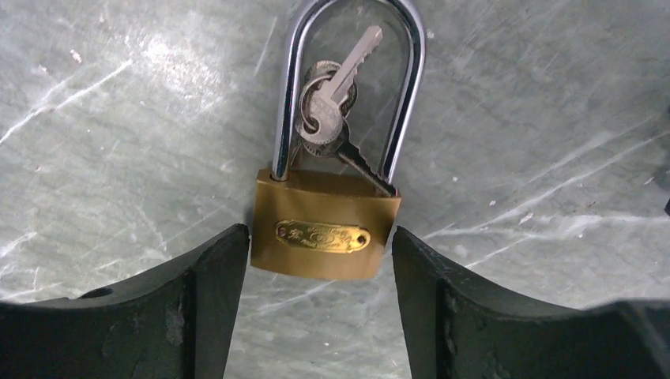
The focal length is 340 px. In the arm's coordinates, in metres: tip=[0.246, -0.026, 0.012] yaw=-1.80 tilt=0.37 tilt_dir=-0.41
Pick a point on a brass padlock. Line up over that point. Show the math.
Brass padlock: pixel (324, 216)
Spot straight below the gripper: (320, 231)
Gap right in the picture ≈ 0.001 m
Gap up in the picture ≈ 0.016 m
Picture right, in the arm's axes = (cos(yaw), sin(yaw)) = (cos(-1.80), sin(-1.80)) = (-0.227, -0.974)
Picture up, in the arm's axes = (-sin(yaw), cos(yaw)) = (0.974, -0.227)
Move = gap right · picture right + gap up · picture up = 0.001 · (-0.227, -0.974) + 0.016 · (0.974, -0.227) = (0.015, -0.005) m
Target = tip + move = (0.246, -0.026) + (0.015, -0.005) = (0.261, -0.031) m
Length of the move = √(0.015² + (-0.005)²) = 0.016 m
Already lined up (within 0.02 m)? 0.016 < 0.02, so yes
